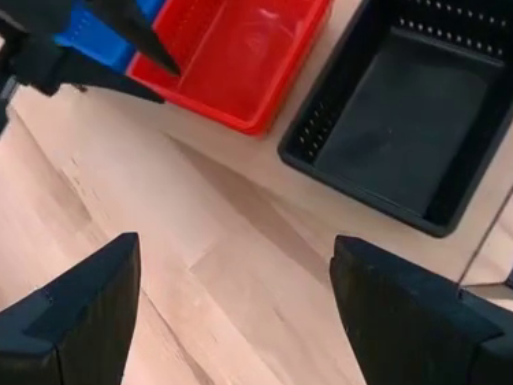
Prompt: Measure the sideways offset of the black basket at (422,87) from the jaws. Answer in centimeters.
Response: 15.3 centimeters to the right

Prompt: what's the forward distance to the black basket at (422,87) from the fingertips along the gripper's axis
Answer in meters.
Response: 0.235 meters

